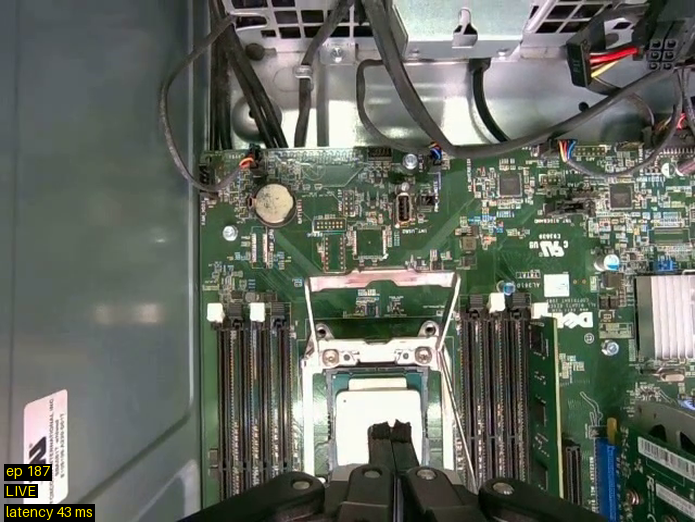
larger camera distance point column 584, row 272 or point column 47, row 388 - Point column 584, row 272.
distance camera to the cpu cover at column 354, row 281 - 220mm.
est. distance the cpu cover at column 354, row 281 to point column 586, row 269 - 121mm.
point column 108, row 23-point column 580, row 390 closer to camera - Point column 108, row 23.
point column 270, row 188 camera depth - 218mm.
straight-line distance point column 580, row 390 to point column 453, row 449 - 72mm.
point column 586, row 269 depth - 222mm.
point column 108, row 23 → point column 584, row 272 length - 236mm.
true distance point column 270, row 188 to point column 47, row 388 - 135mm.
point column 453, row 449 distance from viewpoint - 217mm.
